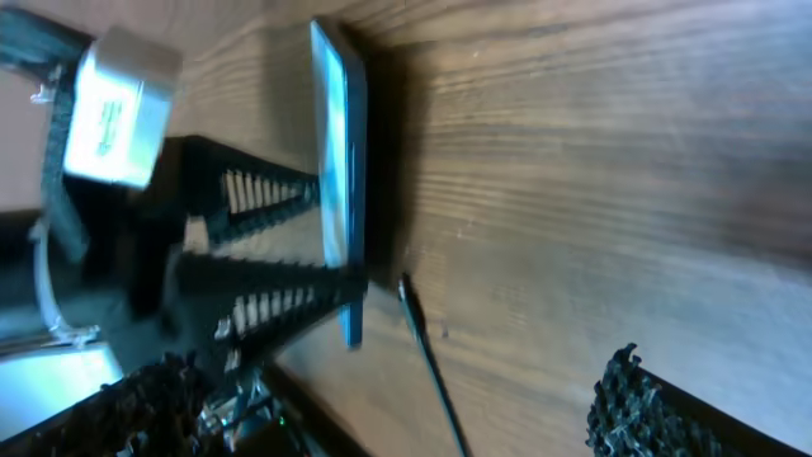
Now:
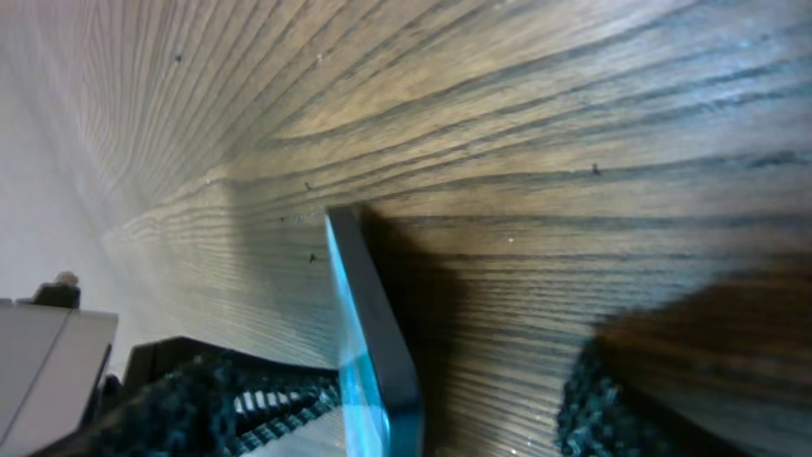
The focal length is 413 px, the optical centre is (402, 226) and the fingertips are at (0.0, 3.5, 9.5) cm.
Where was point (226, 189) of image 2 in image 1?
[262, 38]
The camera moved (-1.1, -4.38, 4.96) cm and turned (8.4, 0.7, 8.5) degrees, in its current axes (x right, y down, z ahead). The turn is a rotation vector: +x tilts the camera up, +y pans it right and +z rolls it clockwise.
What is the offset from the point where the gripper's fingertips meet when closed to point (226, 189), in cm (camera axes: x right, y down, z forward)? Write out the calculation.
Match in image 1: (262, 38)
Lens distortion: small
Corrected for the turn = (262, 38) rotated by (-8.4, -0.7, -8.5) degrees = (243, 128)
Shift in y = 128 - 189 = -61 px
Pixels from centre = 128 - 226 = -98 px
Depth = (focal length * move down - pixels from centre * move ahead) / shift = (413 * (-4.38) - (-98) * 4.96) / (-61) = (-1808.94 - (-486.08)) / (-61) = -1322.86 / (-61) = 21.7 cm
Right of the camera = (x - centre x) * depth / focal length = (226 - 402) * 21.7 / 413 = -9.2 cm
Down from the camera = (y - centre y) * depth / focal length = (189 - 226) * 21.7 / 413 = -1.9 cm
From the fingertips = (right, down, depth) - fingertips = (-9.2, -1.9, 21.7) - (0.0, 3.5, 9.5) = (-9.2, -5.4, 12.2) cm
Would the fingertips close on that exact spot? no
